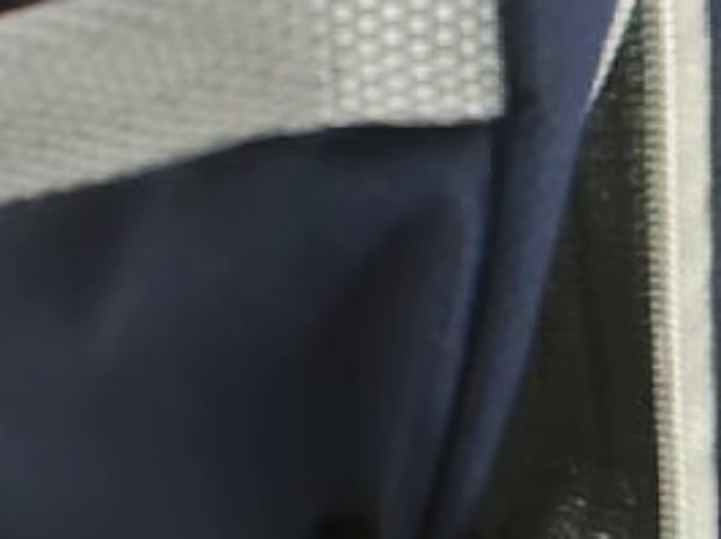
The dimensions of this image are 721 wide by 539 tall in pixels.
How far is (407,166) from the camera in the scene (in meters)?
0.11

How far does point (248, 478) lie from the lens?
0.12m

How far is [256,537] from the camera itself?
4.76 inches

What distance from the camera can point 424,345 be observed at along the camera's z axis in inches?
4.13

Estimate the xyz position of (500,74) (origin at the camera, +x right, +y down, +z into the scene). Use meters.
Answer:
(0.011, -0.015, 0.102)

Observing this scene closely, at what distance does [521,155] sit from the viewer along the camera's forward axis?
0.10 m

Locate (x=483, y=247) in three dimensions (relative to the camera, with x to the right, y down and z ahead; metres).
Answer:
(0.010, -0.002, 0.105)

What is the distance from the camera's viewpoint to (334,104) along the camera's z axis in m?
0.10

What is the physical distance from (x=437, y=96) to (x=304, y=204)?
0.02 metres

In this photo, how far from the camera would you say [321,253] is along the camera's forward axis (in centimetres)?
11.3

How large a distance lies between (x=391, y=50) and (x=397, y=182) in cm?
1.1

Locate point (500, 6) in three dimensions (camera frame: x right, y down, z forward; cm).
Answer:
(1.1, -2.0, 10.1)

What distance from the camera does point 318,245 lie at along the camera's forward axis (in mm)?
113

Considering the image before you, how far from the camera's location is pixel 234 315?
0.12m
